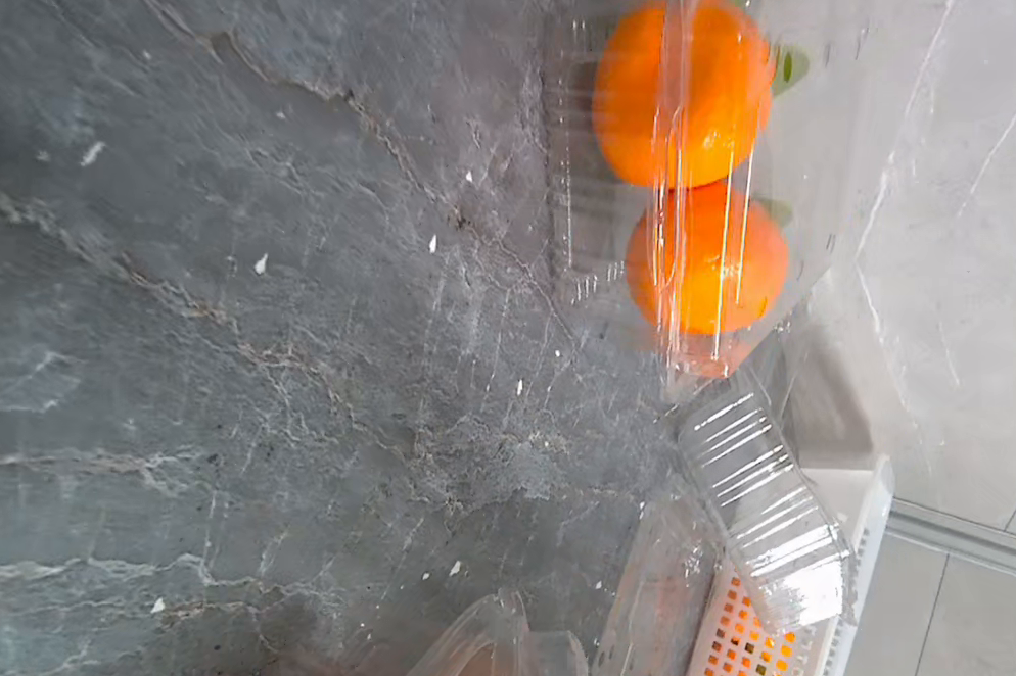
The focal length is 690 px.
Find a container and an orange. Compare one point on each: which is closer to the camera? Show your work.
Container: pixel (680, 271), depth ≈ 24.6 cm
Orange: pixel (680, 147), depth ≈ 21.2 cm
Compare the depths: 21.2 < 24.6
Closer to the camera: orange
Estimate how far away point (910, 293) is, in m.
0.507
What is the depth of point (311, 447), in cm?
18.8
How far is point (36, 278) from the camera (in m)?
0.126
